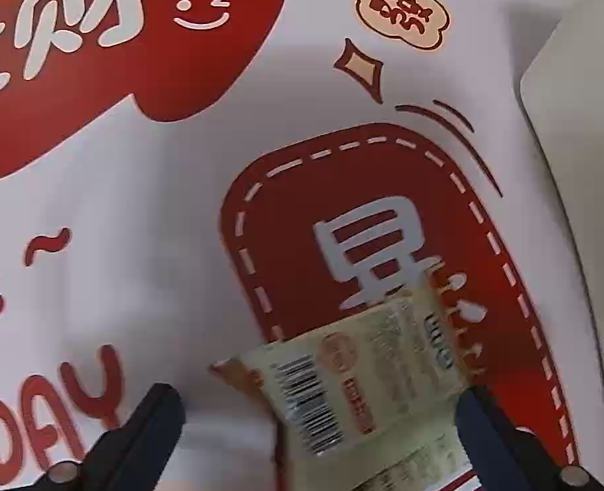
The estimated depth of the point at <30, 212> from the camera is 12.7cm.
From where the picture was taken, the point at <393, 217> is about 14.1cm away.
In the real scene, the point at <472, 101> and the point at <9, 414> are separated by 22.1cm, point to point.
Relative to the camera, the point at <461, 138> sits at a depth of 15.5cm.
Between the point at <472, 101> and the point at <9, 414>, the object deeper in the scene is the point at <472, 101>.
